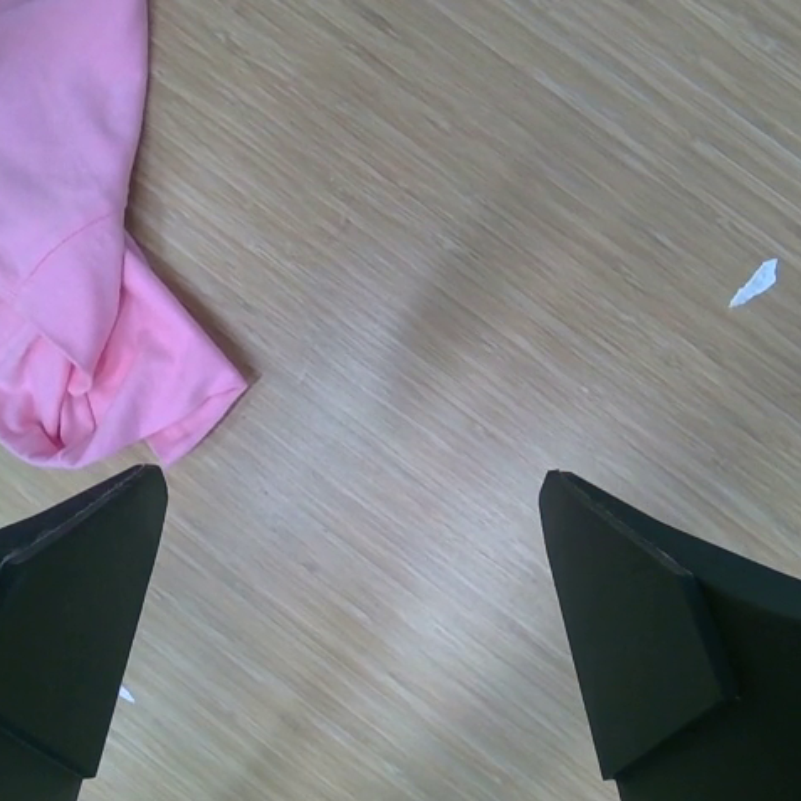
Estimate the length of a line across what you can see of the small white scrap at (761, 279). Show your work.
Real span ≈ 2.6 cm
Opposite edges: (736, 306), (776, 265)
Span in the image = √((776 − 736)² + (306 − 265)²) = 57 px
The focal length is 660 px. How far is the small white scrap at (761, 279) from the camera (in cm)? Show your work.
Distance from the camera = focal length × real span ÷ span in the image = 660 × 2.6 ÷ 57 = 30.1 cm
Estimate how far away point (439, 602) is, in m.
0.373
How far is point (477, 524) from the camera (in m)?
0.362
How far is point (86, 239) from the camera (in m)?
0.338
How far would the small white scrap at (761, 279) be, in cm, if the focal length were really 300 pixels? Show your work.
Distance from the camera = focal length × real span ÷ span in the image = 300 × 2.6 ÷ 57 = 13.7 cm
